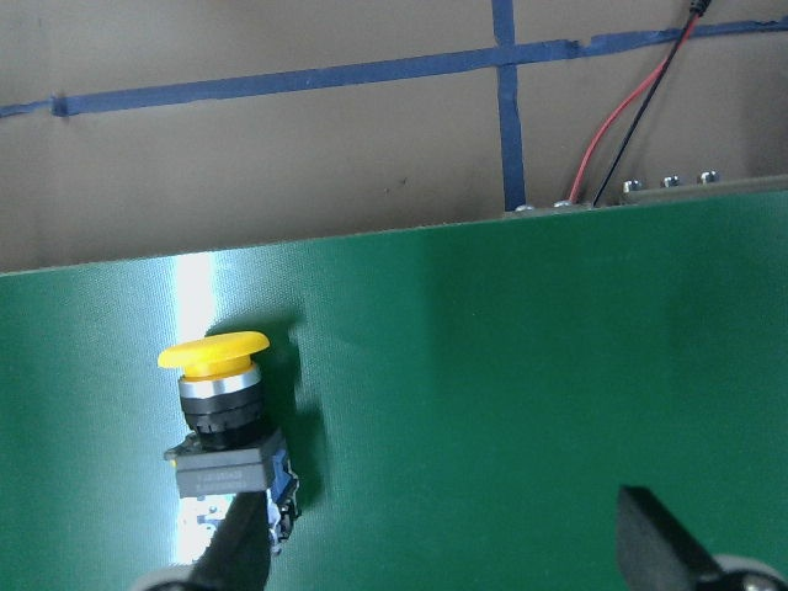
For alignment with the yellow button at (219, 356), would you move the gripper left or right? Left.
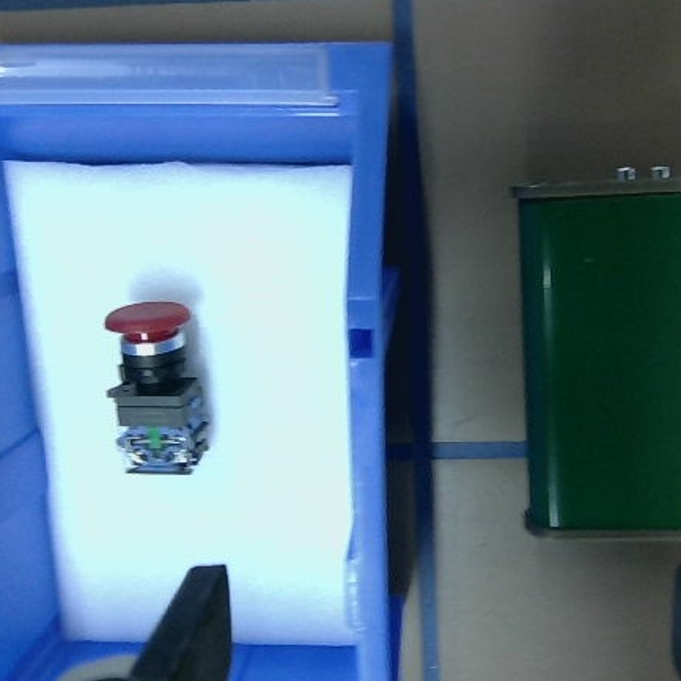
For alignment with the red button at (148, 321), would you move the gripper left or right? Left.
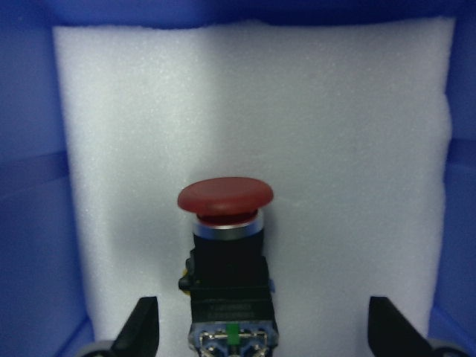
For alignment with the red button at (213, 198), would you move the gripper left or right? Left.
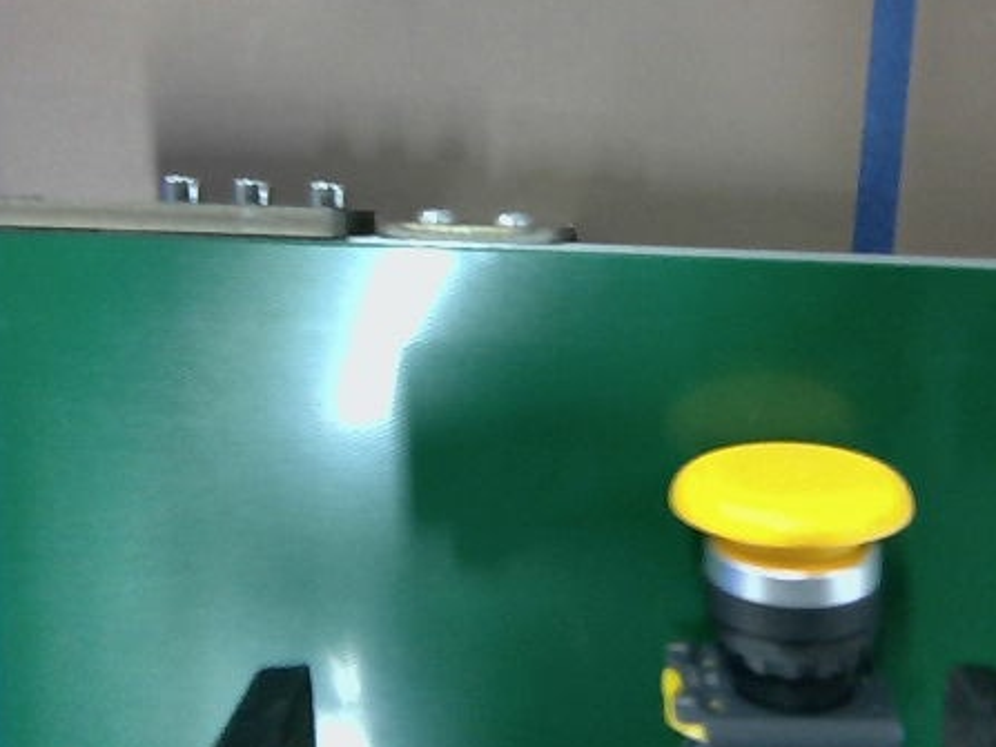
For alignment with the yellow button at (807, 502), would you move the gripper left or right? Right.
